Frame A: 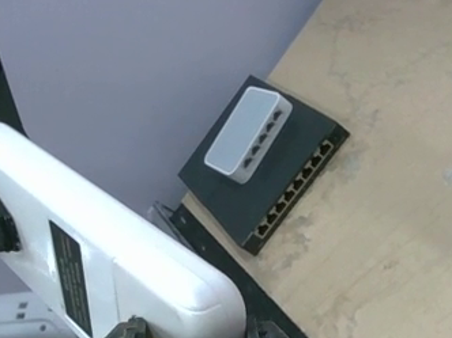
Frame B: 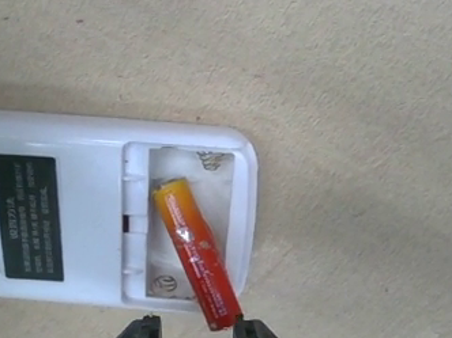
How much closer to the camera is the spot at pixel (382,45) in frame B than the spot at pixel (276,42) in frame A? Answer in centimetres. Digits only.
63.0
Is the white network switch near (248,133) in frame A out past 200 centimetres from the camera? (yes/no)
No
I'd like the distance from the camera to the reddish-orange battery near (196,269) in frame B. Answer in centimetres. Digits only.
15.5
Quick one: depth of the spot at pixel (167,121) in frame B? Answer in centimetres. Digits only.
16.6
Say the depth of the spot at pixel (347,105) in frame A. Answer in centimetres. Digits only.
62.8
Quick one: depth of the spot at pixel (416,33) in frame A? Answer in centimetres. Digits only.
60.5
